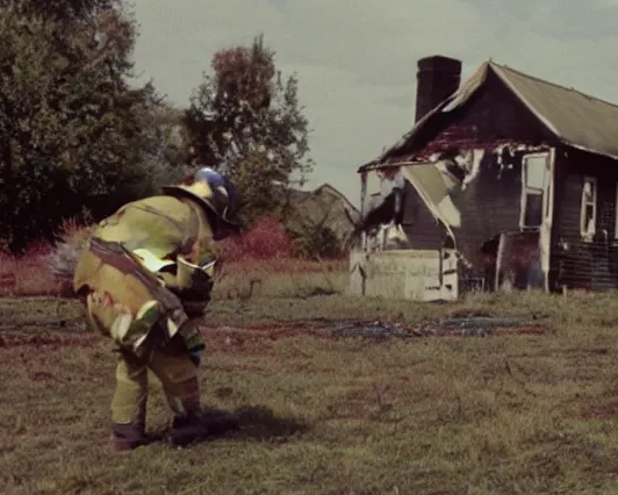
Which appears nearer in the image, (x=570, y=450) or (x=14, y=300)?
(x=570, y=450)

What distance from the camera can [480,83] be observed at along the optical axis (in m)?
20.7

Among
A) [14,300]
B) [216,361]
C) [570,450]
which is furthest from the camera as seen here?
[14,300]

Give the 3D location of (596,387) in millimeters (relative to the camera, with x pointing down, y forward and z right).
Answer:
(1169, 7553, 2401)

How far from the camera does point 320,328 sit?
12359mm

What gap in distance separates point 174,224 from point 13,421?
213cm

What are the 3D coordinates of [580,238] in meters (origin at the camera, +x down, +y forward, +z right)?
(-0.19, 19.95, 5.98)

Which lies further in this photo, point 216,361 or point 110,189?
point 110,189

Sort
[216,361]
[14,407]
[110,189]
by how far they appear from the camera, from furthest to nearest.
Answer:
[110,189], [216,361], [14,407]

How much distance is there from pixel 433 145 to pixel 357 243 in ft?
10.5

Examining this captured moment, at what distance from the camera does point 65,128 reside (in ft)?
87.6

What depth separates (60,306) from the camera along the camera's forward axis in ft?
49.6

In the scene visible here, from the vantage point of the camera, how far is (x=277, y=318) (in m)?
13.7

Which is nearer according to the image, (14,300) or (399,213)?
(14,300)

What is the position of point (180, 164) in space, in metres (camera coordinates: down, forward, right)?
(-3.61, 39.61, -5.57)

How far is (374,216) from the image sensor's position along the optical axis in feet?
72.9

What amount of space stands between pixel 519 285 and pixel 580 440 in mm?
14078

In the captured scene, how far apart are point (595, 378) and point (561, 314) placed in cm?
639

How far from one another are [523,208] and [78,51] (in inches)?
807

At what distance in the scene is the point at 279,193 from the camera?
3600 centimetres

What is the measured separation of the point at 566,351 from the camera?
10.1 m

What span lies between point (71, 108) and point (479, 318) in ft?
59.9

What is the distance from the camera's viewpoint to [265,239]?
30893 millimetres
